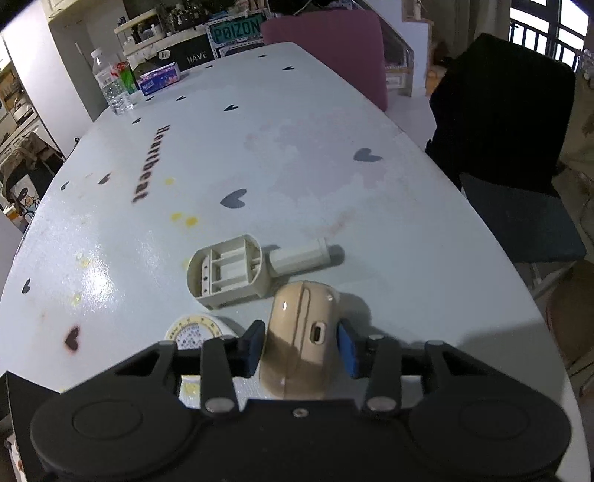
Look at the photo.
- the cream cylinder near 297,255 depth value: 194mm.
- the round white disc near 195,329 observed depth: 173mm.
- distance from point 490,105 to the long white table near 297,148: 626mm.
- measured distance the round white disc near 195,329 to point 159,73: 761mm.
